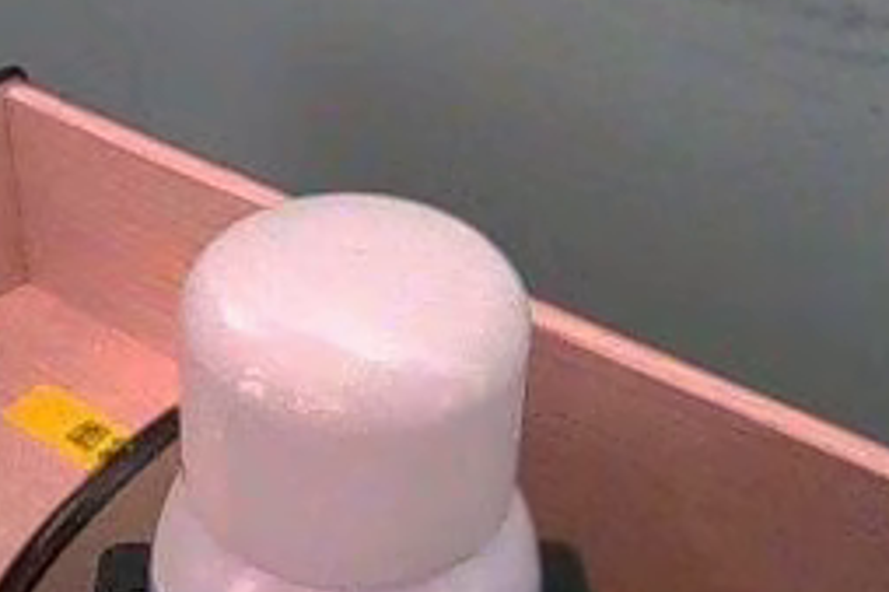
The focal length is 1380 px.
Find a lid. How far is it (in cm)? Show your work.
Position in the image: (358, 334)
Endpoints: (355, 197), (355, 586)
Size in pixels = 586 - 197 = 389 px
True size ~ 3.7 cm
Depth = focal length * true size / size in pixels = 1380 * 3.7 / 389 = 13.1 cm
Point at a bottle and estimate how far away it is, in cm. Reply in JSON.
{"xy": [341, 548], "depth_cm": 12.6}
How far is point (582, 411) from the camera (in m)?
0.236
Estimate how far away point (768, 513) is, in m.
0.218
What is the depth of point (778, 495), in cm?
21.6
